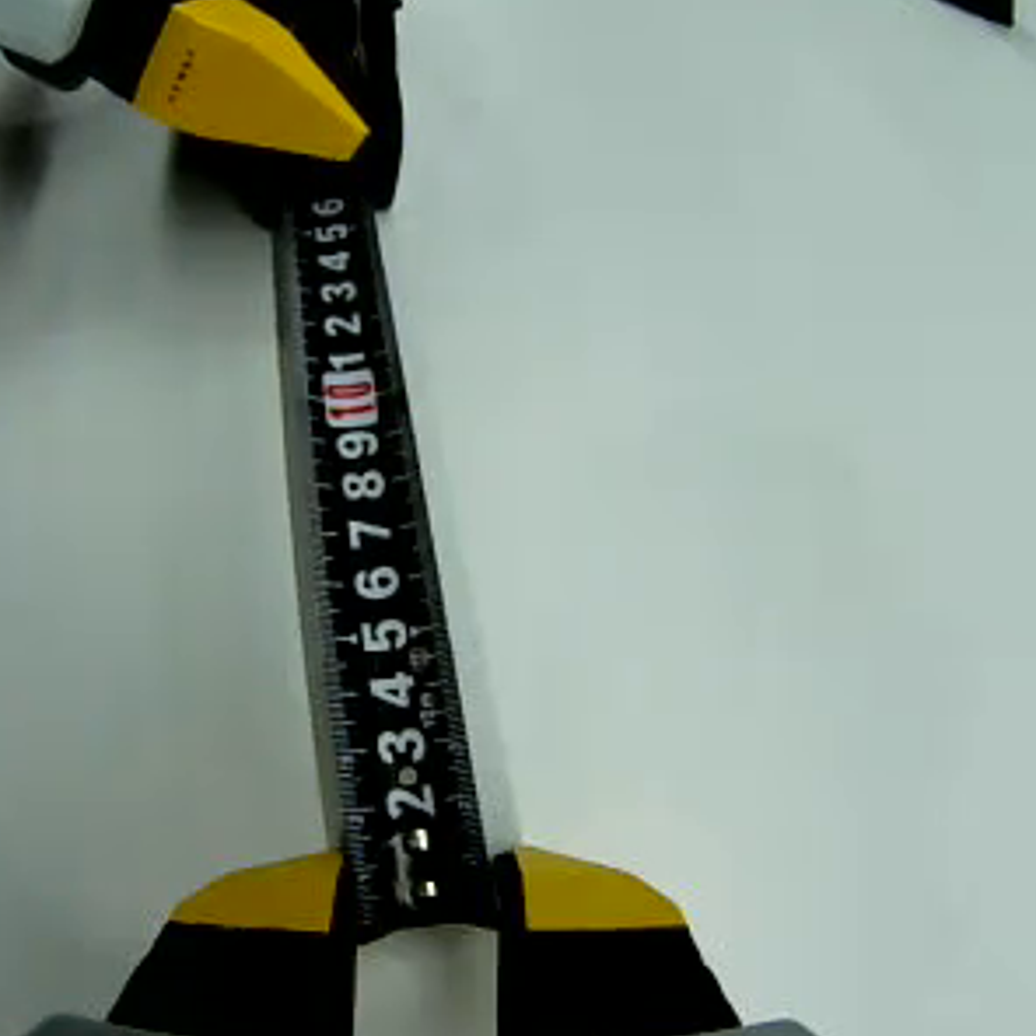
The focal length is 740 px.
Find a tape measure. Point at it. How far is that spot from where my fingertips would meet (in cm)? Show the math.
Where the fingertips would meet: pixel (451, 822), depth ≈ 12.5 cm
Tape measure: pixel (386, 677), depth ≈ 11.9 cm
Ahead = object depth - fingertip depth = 11.9 - 12.5 = -0.6 cm
Right of the fingertips ≈ -1.1 cm
Down from the fingertips ≈ -3.0 cm
Distance = √(ahead² + right² + down²) = √((-0.6)² + (-1.1)² + (-3.0)²) = 3.3 cm
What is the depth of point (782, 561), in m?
0.15
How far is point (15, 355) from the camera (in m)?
0.17
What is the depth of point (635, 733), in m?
0.14
